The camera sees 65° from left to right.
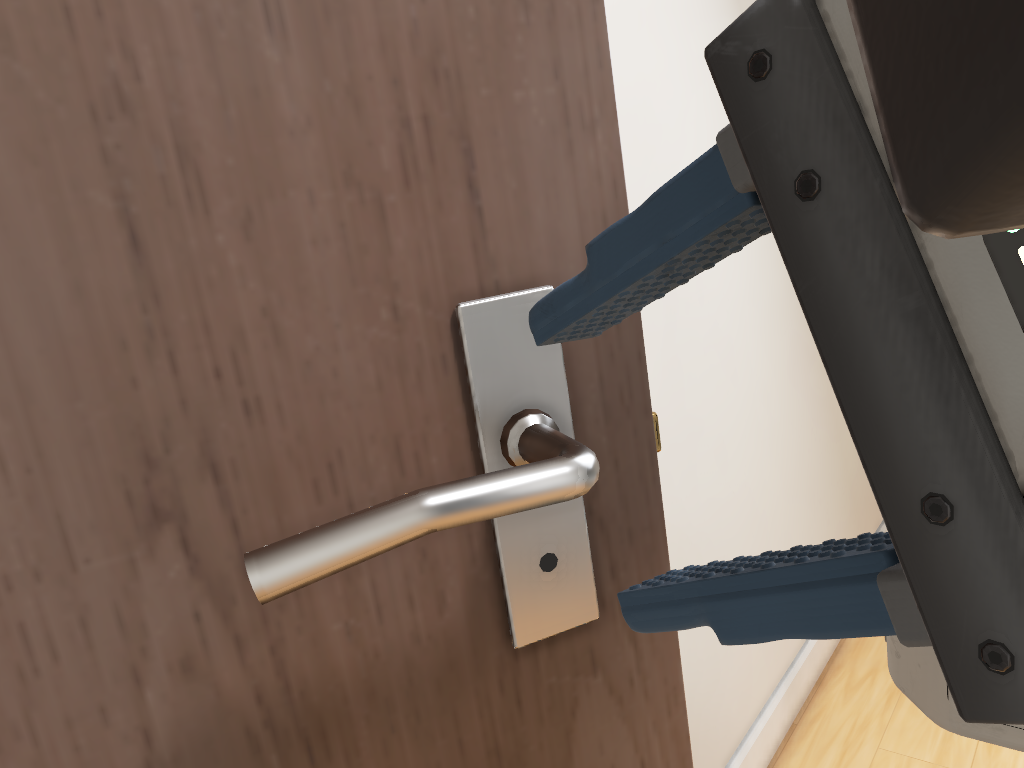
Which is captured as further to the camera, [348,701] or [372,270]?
[348,701]

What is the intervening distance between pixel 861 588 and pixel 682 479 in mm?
1132

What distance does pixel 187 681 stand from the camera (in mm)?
298

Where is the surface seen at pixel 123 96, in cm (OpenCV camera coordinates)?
(-12.5, -9.2, 26.0)

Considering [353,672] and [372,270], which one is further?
[353,672]

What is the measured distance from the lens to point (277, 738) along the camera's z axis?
0.32 metres

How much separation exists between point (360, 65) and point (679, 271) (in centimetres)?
16.9

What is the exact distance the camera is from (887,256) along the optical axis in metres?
0.11

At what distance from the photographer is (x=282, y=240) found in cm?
28.6

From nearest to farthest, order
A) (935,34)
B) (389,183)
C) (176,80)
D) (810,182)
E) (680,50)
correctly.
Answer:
(935,34) < (810,182) < (176,80) < (389,183) < (680,50)

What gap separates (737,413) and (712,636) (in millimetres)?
378

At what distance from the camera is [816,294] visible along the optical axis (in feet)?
0.41

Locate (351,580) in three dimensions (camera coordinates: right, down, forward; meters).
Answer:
(-0.063, 0.077, 0.316)

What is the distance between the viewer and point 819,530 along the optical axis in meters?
1.78

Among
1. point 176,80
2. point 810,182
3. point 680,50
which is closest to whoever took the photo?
point 810,182

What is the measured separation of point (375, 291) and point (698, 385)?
104.1 centimetres

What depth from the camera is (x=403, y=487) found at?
318 mm

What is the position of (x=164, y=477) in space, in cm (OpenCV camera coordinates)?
(-12.2, 3.3, 28.4)

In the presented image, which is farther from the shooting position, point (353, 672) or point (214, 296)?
point (353, 672)

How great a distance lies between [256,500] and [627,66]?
95.0 cm

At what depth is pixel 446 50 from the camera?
297mm

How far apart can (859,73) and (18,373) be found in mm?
259

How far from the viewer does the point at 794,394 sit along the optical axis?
163.1 cm
